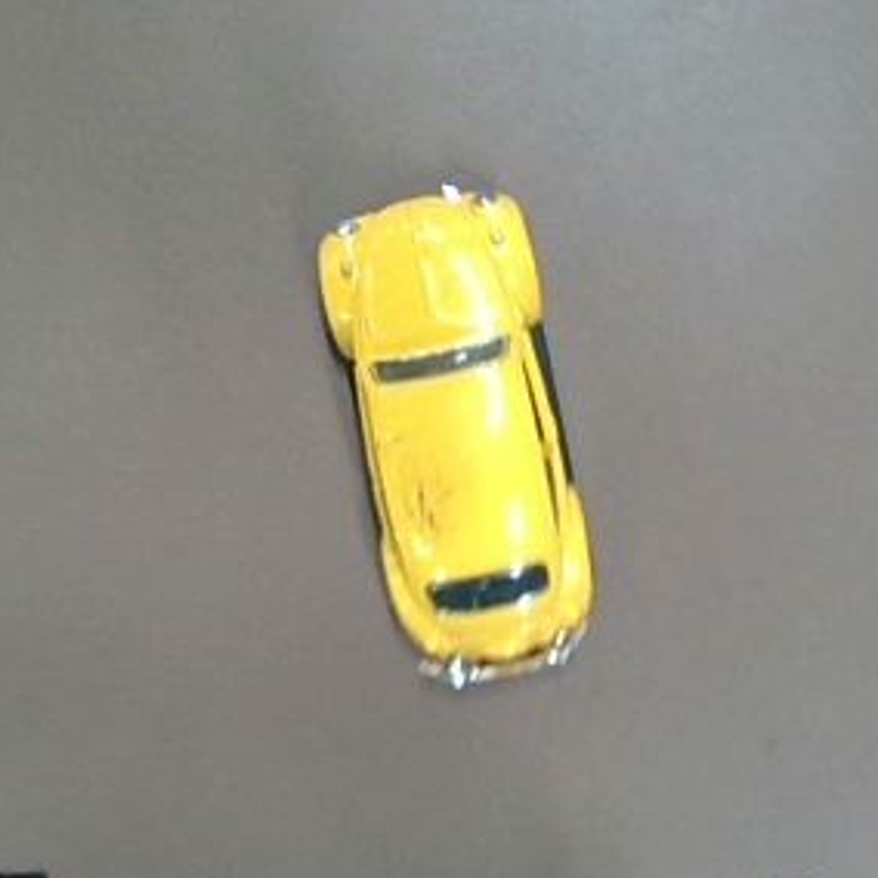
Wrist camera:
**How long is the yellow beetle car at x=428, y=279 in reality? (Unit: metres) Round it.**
0.11

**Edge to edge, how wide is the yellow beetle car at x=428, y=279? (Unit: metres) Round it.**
0.04

